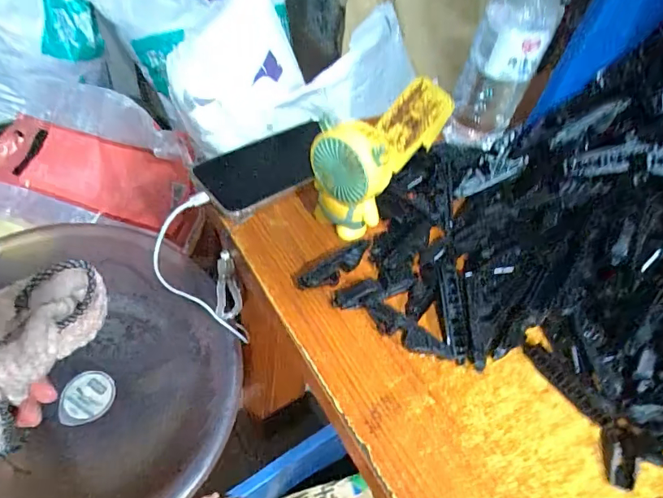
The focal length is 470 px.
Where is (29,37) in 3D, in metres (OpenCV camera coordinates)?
(-0.572, -0.401, 0.882)

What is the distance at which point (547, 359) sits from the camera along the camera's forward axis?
38.0 cm

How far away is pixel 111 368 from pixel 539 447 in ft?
1.739

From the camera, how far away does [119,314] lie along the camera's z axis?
63.2cm

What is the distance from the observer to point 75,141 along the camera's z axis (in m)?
0.814

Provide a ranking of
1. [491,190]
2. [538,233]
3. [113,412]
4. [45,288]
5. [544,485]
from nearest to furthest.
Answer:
[45,288], [544,485], [538,233], [491,190], [113,412]

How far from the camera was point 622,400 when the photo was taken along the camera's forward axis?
35.3 cm

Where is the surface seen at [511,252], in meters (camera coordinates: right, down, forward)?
(0.159, 0.003, 0.411)

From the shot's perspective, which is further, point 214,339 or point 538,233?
point 214,339

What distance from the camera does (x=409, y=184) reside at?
1.588ft

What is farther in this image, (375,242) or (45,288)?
(375,242)

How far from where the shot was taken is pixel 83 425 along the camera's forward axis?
58.3 centimetres

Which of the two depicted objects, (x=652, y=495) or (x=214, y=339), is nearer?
(x=652, y=495)

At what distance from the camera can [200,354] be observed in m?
0.645

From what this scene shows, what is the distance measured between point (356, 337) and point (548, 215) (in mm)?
215

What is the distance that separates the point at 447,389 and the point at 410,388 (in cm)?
2.9

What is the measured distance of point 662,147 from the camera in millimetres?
414

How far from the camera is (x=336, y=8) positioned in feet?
5.100

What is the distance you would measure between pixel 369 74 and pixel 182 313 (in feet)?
1.578

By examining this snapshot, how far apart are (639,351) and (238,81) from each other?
879mm

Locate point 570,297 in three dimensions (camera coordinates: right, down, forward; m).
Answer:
(0.199, 0.040, 0.386)

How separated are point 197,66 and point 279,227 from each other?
66.8cm

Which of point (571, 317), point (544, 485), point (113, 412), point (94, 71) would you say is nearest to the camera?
point (544, 485)
